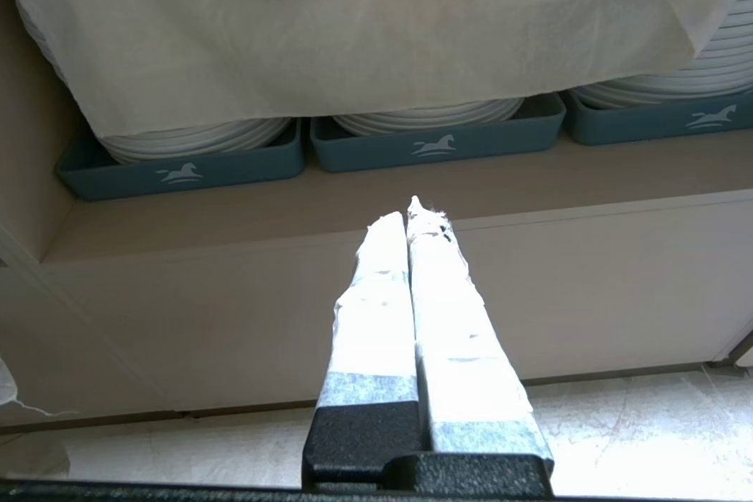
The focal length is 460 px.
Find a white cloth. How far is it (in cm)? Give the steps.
Pixel: (179, 59)
Endpoints: (58, 64), (683, 64)
Apparent span = 683 - 58 = 625 px
Real span ≈ 53.4 cm
Distance = focal length * real span / apparent span = 460 * 53.4 / 625 = 39.3 cm
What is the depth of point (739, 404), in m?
0.662
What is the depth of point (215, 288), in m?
0.475
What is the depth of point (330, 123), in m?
0.469
